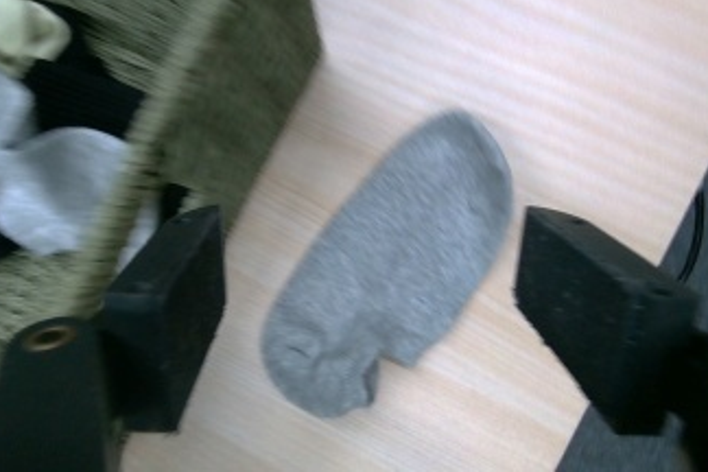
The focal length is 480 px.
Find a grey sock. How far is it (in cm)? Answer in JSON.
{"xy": [396, 261], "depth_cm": 23.5}
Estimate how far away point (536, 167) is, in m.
0.233
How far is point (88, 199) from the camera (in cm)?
20.7
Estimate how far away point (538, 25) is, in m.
0.234
